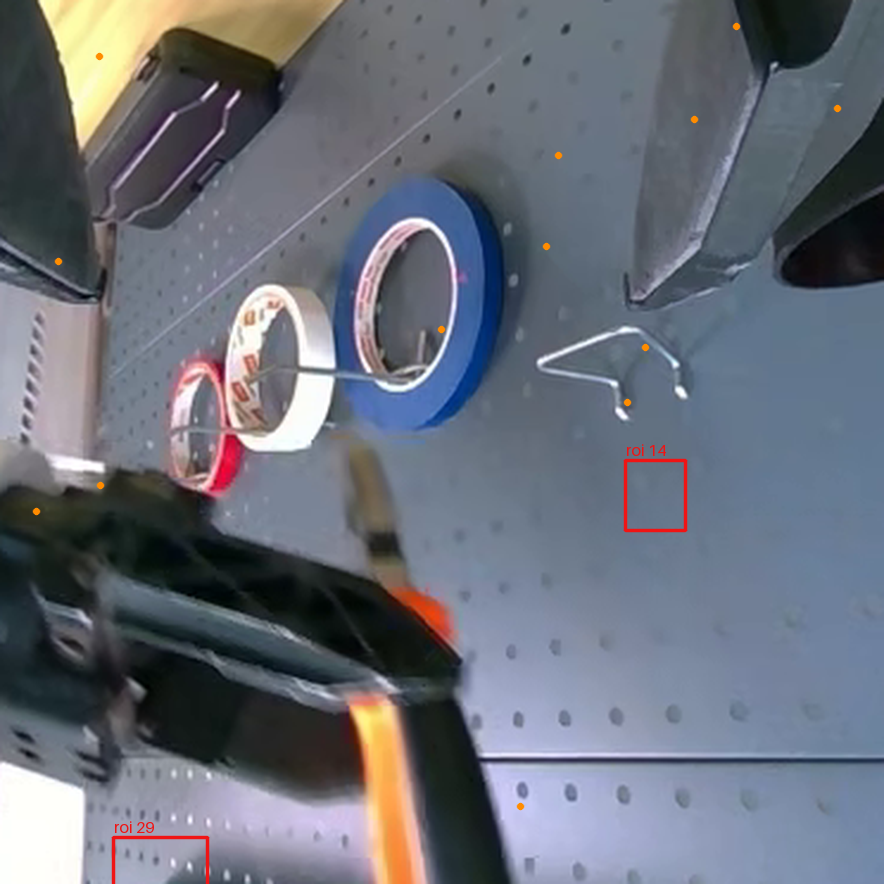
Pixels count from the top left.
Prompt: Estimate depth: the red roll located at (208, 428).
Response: 59.8 cm

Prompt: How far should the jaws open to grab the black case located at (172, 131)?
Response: 8.1 cm

